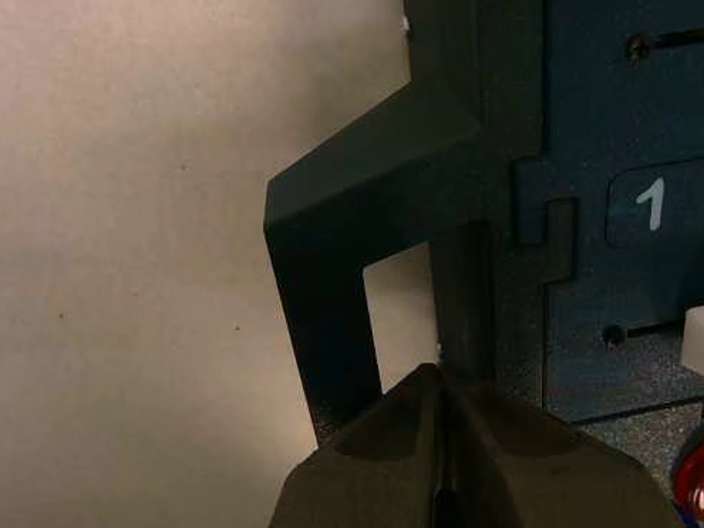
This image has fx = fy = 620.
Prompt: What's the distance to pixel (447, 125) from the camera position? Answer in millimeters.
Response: It's about 101 mm away.

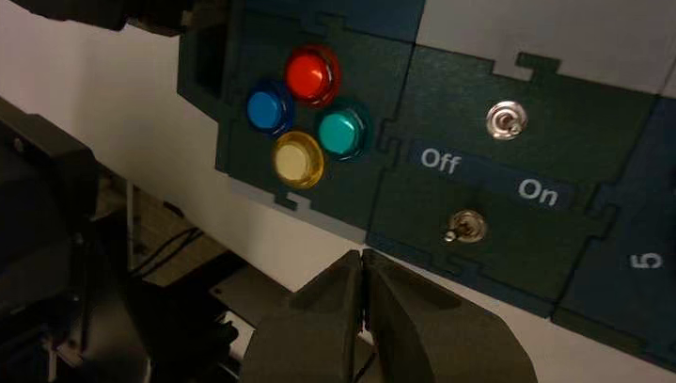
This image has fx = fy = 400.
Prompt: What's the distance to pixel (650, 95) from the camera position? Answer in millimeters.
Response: It's about 153 mm away.

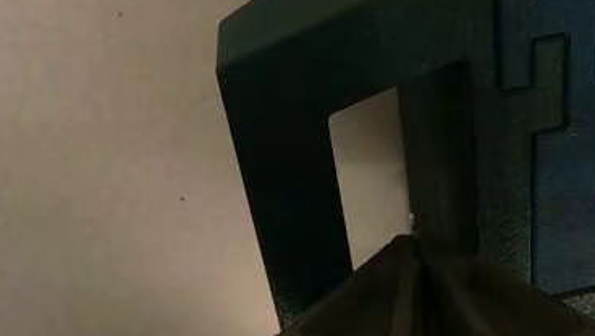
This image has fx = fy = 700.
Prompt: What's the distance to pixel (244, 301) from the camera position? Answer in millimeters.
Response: It's about 226 mm away.

